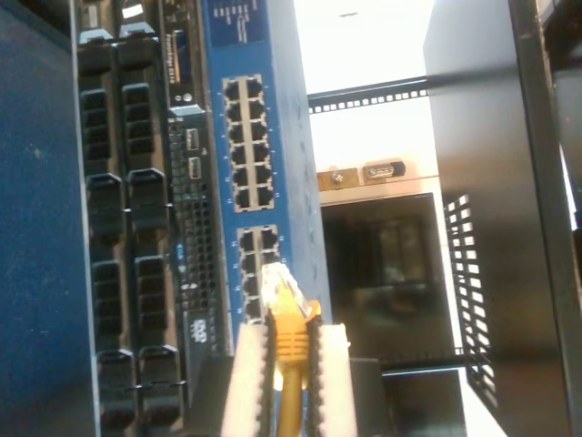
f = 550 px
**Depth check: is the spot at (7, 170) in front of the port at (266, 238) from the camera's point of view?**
no

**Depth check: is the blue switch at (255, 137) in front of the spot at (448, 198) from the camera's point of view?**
yes

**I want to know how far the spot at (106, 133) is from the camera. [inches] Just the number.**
14.1

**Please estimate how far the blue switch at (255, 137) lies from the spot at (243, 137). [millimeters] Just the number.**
8

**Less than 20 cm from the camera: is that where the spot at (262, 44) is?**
no

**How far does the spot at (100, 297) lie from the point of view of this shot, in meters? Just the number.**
0.352

